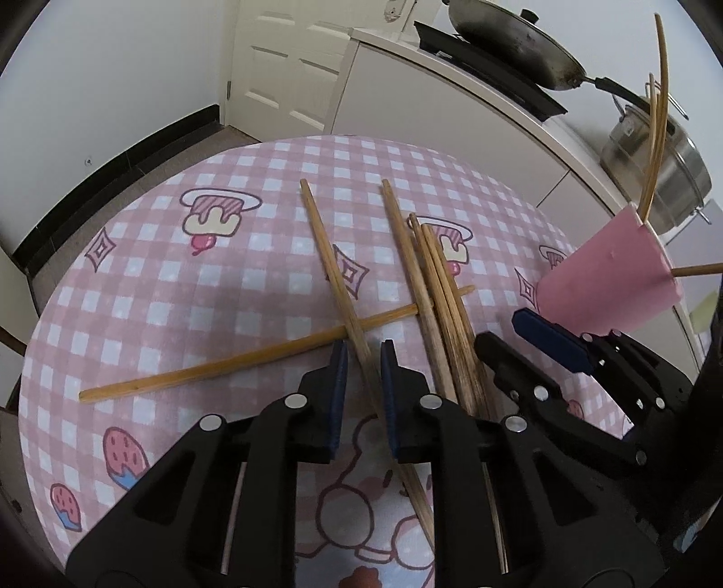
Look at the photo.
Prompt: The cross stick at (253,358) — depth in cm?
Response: approximately 11.3 cm

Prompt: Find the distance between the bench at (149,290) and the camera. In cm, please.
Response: approximately 11.1 cm

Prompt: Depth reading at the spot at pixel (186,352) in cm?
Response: approximately 10.4 cm

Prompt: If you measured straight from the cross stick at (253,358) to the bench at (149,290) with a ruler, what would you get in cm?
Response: approximately 6.7 cm

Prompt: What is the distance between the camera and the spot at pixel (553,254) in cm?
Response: approximately 23.6 cm

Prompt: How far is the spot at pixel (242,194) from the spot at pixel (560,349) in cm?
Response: approximately 20.8 cm

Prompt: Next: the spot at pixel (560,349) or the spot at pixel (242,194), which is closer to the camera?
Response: the spot at pixel (560,349)

